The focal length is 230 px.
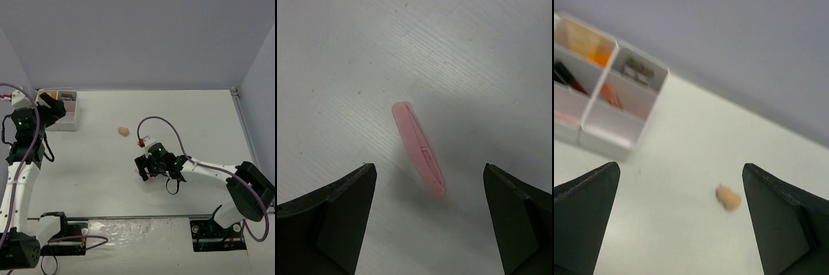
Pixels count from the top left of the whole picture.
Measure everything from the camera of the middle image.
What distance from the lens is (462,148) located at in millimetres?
172

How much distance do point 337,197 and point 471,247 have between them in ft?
0.447

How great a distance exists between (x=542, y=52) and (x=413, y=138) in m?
0.113

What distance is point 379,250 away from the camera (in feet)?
0.646

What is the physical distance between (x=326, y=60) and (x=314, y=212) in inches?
5.58

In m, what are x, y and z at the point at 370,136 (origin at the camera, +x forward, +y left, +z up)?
(0.184, 0.035, 0.001)

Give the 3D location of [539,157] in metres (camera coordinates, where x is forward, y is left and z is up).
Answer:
(0.163, -0.093, -0.015)

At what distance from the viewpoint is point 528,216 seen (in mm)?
77

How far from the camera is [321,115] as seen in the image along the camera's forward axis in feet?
0.620

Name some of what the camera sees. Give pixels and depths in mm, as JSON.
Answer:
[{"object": "pink stick", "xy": [419, 150], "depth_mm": 175}]

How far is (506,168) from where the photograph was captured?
6.63 inches

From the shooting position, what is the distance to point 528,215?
0.251ft

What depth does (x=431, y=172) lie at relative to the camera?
0.176m

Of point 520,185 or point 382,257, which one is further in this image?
point 382,257

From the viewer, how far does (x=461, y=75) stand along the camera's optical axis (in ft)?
0.542

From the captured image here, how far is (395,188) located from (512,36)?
0.145 m

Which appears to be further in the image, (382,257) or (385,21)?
(382,257)

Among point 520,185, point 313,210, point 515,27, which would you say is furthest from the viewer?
point 515,27
